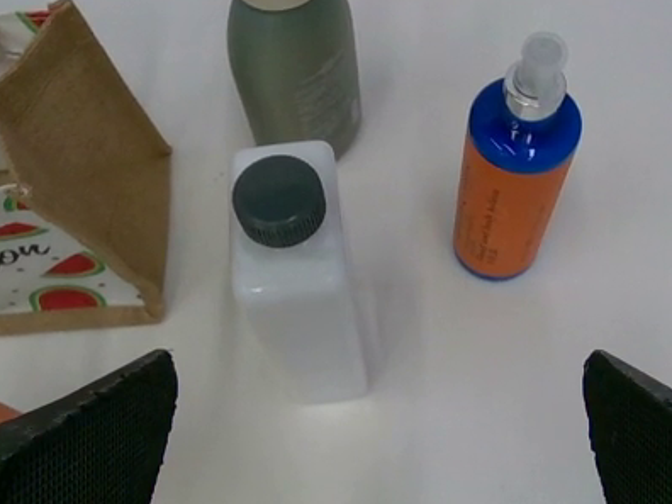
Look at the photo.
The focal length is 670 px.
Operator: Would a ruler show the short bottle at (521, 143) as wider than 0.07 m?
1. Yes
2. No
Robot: 2
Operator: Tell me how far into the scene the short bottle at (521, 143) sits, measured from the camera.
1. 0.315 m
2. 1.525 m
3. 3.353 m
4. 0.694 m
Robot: 1
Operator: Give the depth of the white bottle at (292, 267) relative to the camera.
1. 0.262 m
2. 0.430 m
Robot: 1
